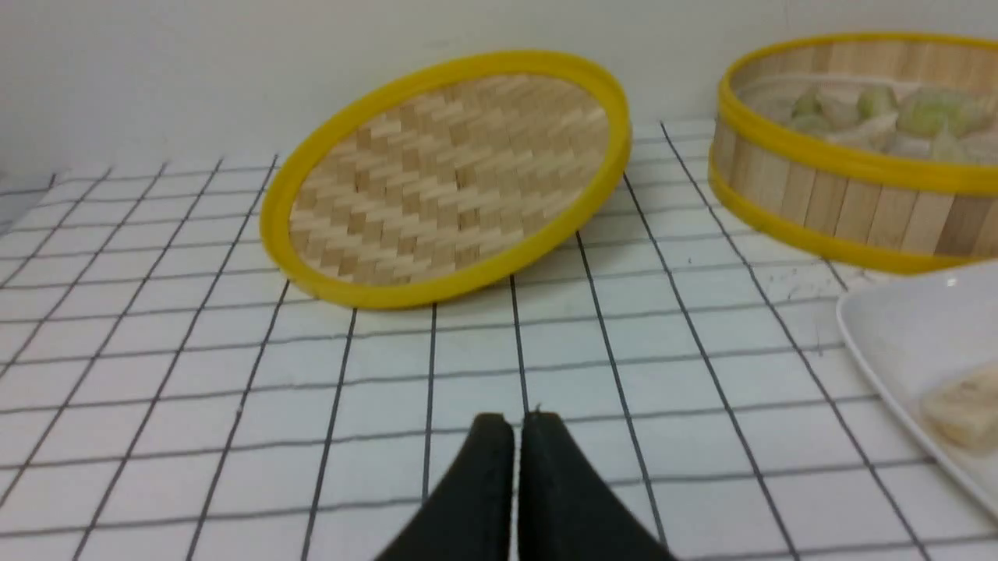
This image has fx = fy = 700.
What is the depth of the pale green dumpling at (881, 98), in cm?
48.5
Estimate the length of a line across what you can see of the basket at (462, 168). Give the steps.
Actual size ≈ 24.9 cm
Opposite edges: (270, 255), (626, 105)
Apparent size = sqrt((626 - 270)^2 + (255 - 105)^2) = 386 px
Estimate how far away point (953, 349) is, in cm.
35.1
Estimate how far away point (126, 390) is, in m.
0.37
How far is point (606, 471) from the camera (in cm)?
30.9
